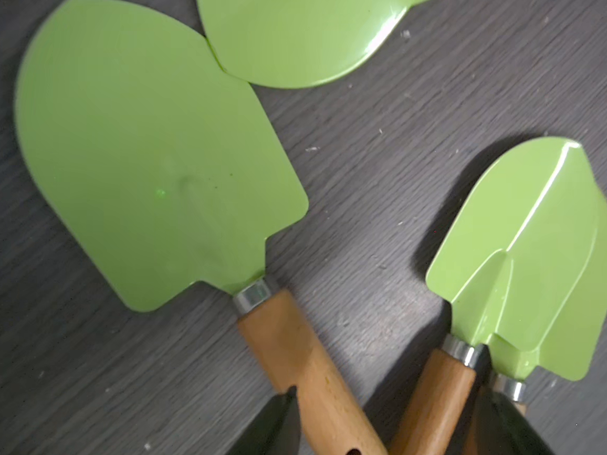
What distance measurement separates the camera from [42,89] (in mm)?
130

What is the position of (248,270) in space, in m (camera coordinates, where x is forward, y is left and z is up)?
(0.144, 0.019, -0.015)

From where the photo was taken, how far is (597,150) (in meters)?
0.15

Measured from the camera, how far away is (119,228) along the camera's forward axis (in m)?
0.14

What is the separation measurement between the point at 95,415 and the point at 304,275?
9.1cm

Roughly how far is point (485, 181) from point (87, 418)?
181 millimetres

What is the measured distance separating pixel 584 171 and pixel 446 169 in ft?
0.22

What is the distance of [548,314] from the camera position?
0.15 metres

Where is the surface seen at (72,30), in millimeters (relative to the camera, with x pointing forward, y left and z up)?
(130, 71, 59)

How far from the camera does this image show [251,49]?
0.432 ft

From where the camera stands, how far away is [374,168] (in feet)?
0.48

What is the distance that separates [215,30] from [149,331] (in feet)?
0.35

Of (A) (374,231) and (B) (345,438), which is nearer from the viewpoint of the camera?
(B) (345,438)

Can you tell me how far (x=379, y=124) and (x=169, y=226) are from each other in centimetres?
8.9

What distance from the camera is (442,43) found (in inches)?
5.53

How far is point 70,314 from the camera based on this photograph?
5.91 inches

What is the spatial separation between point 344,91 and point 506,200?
0.09 meters

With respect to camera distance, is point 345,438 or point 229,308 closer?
point 345,438

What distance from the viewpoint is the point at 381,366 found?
161 mm

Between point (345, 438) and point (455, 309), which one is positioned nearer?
point (345, 438)

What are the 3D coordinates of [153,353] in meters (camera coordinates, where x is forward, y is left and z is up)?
(0.154, 0.055, -0.045)
